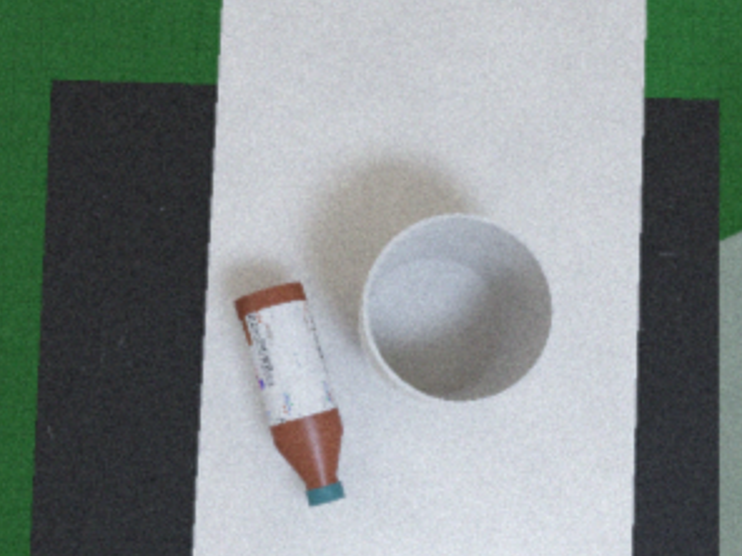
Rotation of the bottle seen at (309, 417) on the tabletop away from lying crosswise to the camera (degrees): 74°
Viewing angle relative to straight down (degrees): 10°
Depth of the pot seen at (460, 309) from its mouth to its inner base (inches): 5 inches
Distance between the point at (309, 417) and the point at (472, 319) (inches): 7 inches
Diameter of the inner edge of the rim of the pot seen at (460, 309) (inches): 5 inches
